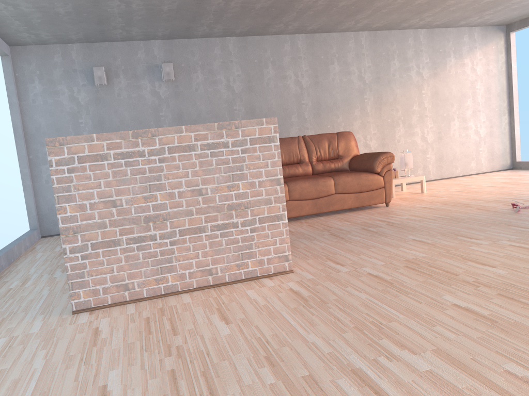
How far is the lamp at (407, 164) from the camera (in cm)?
645.9
